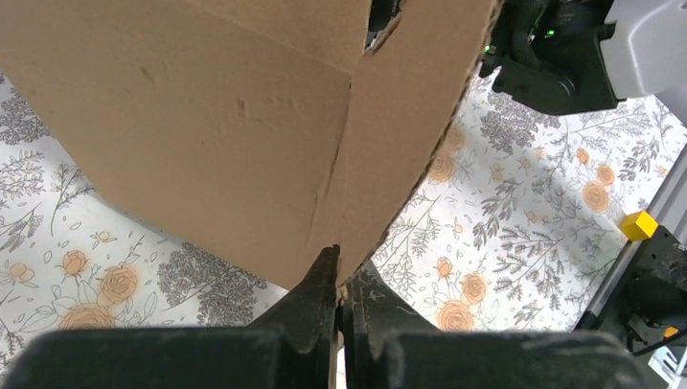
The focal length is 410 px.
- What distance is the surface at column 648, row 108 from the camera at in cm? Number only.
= 58.8
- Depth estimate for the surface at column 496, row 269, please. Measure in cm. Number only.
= 43.7
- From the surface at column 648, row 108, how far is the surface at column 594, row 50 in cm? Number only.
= 43.2
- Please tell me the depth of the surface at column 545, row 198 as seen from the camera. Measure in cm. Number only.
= 48.5
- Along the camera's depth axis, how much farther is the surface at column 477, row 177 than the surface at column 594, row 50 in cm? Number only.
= 20.7
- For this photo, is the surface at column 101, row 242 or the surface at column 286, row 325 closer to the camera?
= surface at column 286, row 325
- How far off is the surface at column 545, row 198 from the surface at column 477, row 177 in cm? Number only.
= 9.3
